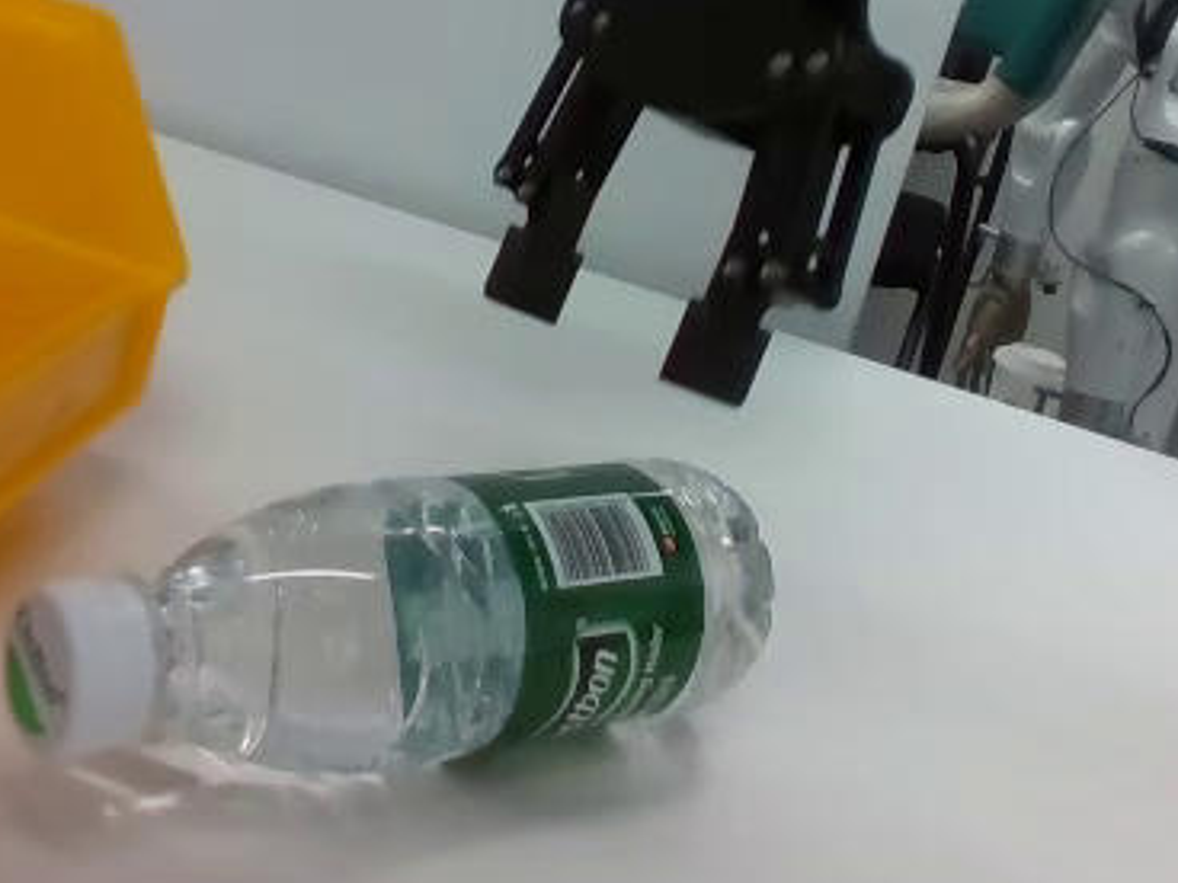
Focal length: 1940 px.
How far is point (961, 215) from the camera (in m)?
2.169
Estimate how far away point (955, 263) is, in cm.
218.7
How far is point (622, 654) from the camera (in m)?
0.424
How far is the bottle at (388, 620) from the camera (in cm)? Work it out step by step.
Actual span ~ 5.7 cm
Edges: (372, 485), (405, 761)
Span in pixels = sqrt((405 - 372)**2 + (761 - 485)**2) = 278 px
Depth = focal length * actual span / span in pixels = 1940 * 5.7 / 278 = 39.8 cm
